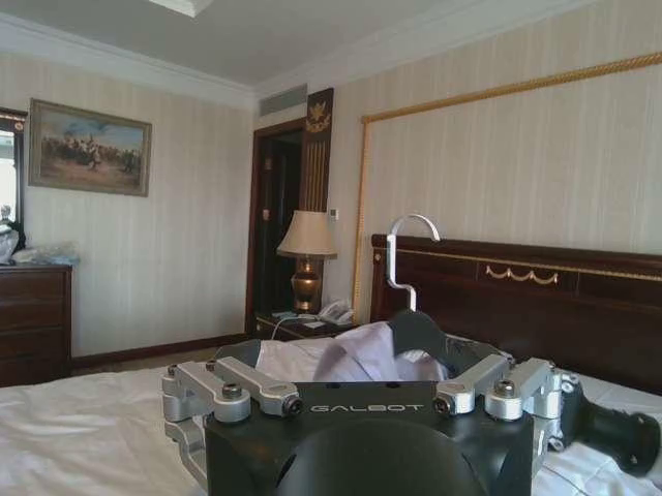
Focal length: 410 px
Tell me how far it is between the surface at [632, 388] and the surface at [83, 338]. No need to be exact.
12 feet

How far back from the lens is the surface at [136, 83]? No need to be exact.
11 feet

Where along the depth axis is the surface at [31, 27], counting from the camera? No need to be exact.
9 feet

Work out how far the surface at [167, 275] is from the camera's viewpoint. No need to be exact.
12 feet

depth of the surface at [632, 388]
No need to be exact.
5 feet

